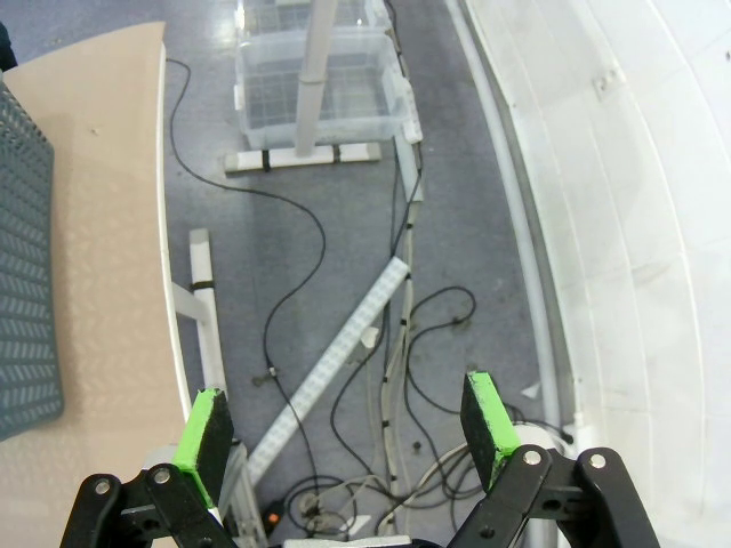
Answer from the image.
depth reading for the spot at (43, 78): 32.7 cm
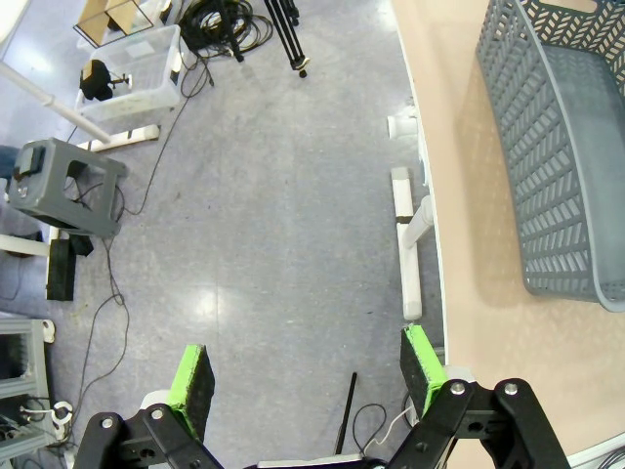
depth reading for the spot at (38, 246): 126.2 cm
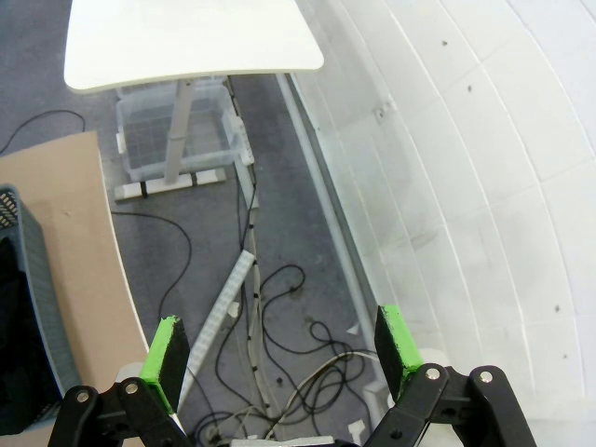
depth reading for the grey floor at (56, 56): 130.2 cm
